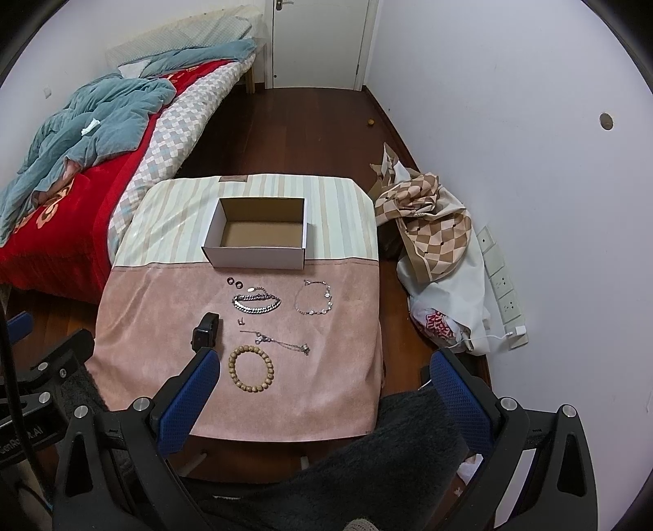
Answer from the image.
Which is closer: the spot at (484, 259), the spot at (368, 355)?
spot at (368, 355)

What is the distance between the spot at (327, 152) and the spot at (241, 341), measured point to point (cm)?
130.1

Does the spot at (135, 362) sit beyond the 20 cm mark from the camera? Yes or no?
yes

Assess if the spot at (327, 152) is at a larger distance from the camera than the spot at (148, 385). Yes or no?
yes

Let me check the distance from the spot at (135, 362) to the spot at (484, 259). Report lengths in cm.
105.9

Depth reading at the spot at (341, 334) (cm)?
41.7

